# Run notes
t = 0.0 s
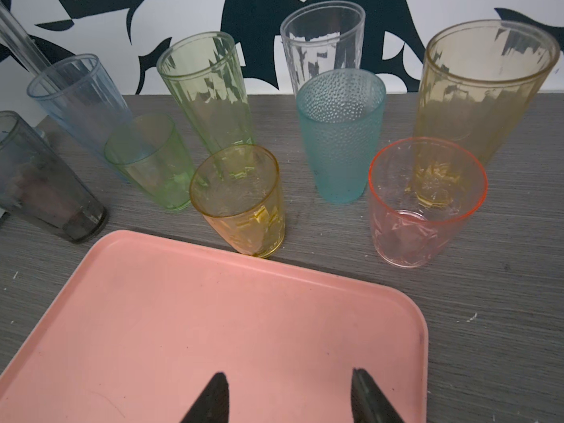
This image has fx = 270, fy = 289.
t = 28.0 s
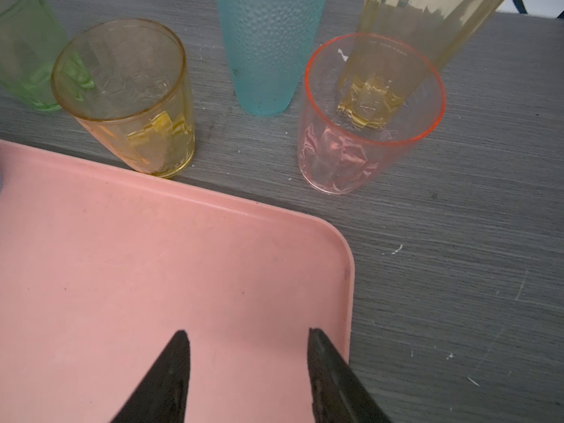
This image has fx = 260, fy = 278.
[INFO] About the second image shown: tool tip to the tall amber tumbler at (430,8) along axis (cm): 12
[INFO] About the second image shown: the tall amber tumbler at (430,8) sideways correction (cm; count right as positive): 11
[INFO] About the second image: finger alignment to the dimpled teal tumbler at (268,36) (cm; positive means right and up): 1, 10
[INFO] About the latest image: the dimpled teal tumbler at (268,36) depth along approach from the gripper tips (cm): 14
